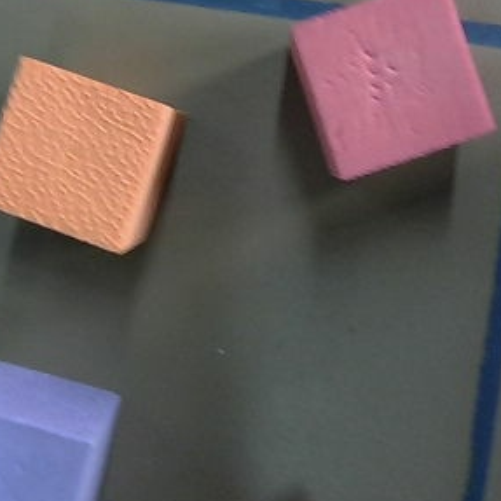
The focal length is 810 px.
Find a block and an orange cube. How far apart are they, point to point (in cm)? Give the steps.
Block: pixel (388, 75), depth ≈ 30.3 cm
Orange cube: pixel (82, 150), depth ≈ 31.1 cm
Gap in the image plane ≈ 11.9 cm
Depth gap = 31.1 - 30.3 = 0.8 cm
Straight-line distance = √(gap in the image plane² + depth gap²) = √(11.9² + 0.8²) = 11.9 cm
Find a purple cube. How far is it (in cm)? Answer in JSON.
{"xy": [23, 439], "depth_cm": 31.5}
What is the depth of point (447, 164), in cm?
35.6
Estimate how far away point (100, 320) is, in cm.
37.0
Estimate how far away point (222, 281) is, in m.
0.365
